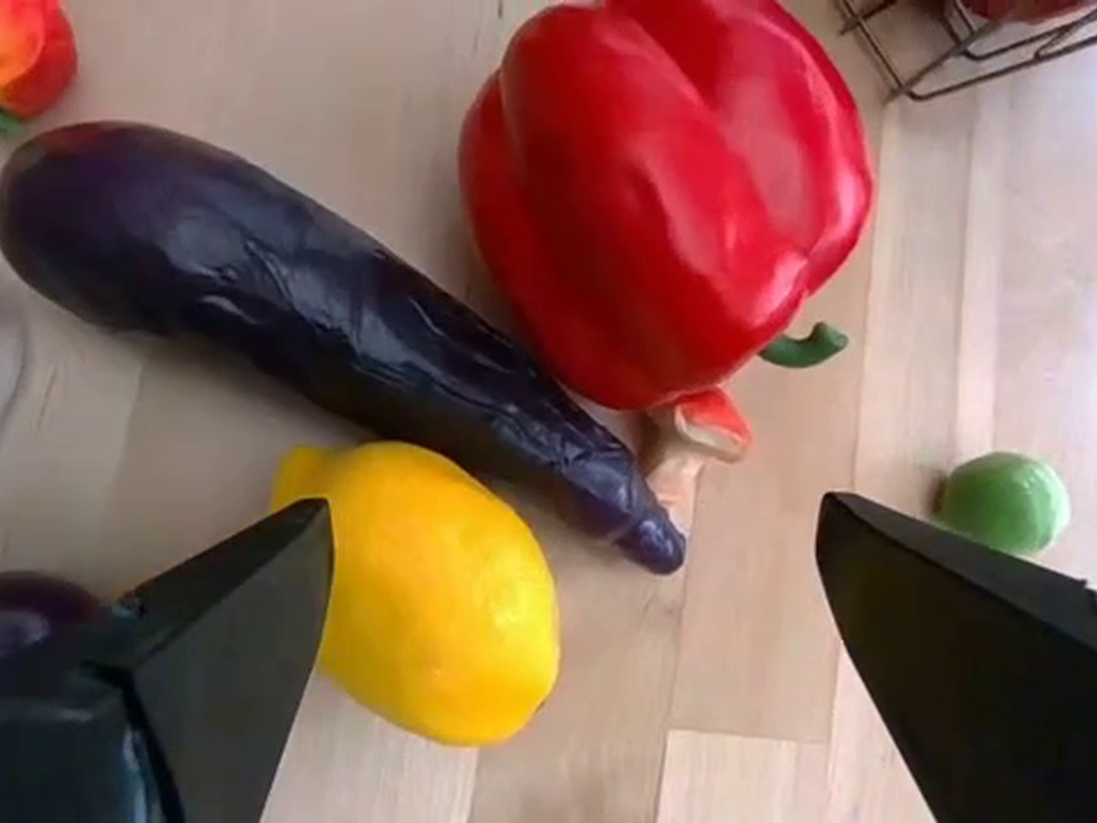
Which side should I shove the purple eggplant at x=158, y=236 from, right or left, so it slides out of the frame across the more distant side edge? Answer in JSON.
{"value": "left"}
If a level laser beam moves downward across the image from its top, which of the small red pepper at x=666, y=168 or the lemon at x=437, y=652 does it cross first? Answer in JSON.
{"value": "the small red pepper"}
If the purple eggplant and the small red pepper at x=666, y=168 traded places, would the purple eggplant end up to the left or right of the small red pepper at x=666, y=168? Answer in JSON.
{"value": "right"}
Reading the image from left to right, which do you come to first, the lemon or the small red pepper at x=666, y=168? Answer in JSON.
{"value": "the lemon"}
